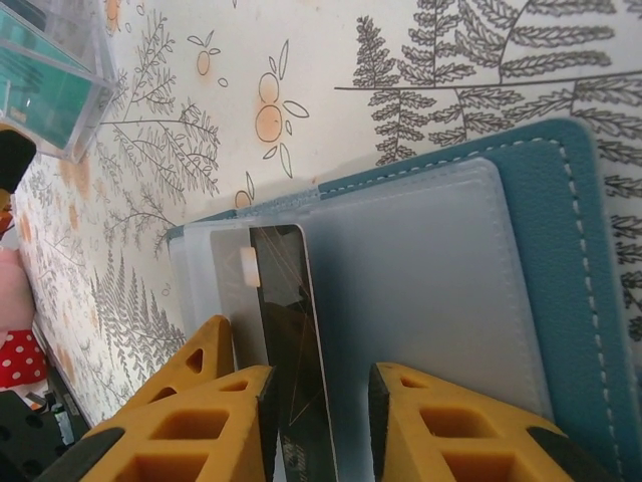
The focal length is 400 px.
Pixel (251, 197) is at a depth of 13.1 centimeters.
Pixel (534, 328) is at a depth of 6.9 centimeters.
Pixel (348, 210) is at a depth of 9.3 centimeters.
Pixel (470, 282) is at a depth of 7.4 centimeters.
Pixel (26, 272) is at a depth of 54.3 centimeters.
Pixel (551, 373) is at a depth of 6.9 centimeters.
